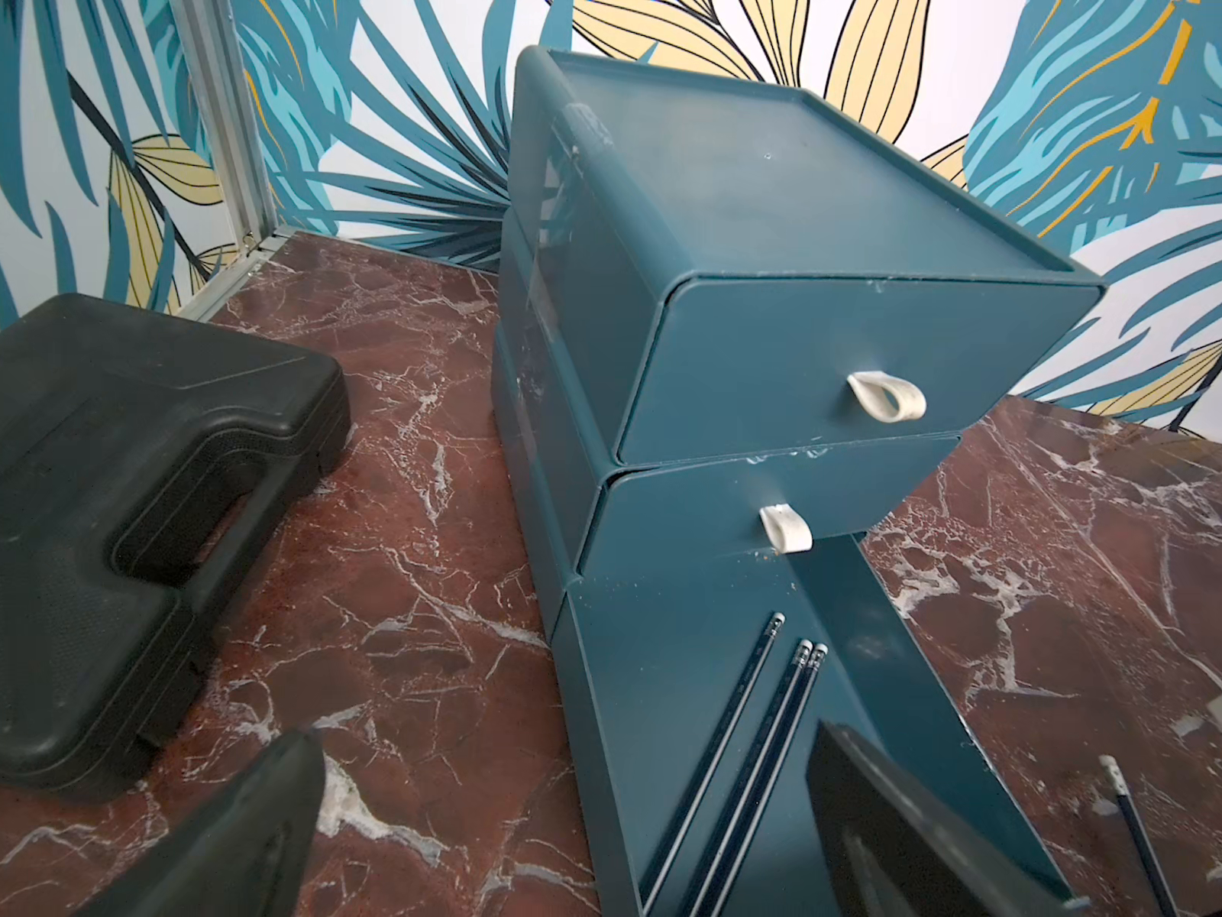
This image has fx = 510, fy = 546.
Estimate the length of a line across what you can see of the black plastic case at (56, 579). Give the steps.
True size ≈ 25.1 cm
Edge pixels: (8, 782), (121, 306)
Size in pixels = √((121 - 8)² + (782 - 306)²) = 489 px
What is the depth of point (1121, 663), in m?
0.37
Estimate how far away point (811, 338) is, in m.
0.17
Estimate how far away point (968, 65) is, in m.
0.42
